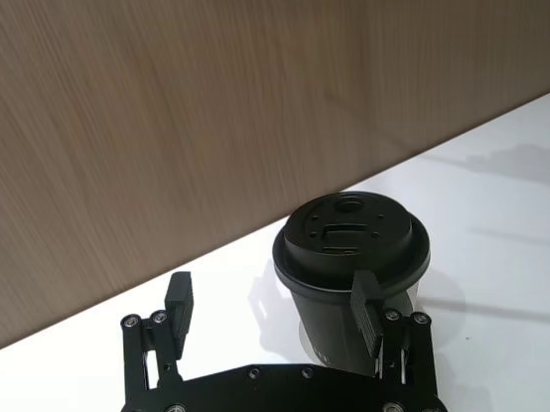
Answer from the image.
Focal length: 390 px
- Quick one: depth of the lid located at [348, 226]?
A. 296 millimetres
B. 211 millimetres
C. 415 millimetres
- B. 211 millimetres
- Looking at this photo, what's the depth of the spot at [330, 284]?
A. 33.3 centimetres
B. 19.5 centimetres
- B. 19.5 centimetres
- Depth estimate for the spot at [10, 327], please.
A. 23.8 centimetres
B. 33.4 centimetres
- B. 33.4 centimetres
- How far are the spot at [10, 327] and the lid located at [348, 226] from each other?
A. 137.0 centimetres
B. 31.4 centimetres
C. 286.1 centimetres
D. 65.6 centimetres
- B. 31.4 centimetres
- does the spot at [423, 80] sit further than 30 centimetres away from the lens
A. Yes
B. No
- A. Yes
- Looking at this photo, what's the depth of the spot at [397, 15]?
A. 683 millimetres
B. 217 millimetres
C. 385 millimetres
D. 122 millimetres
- C. 385 millimetres
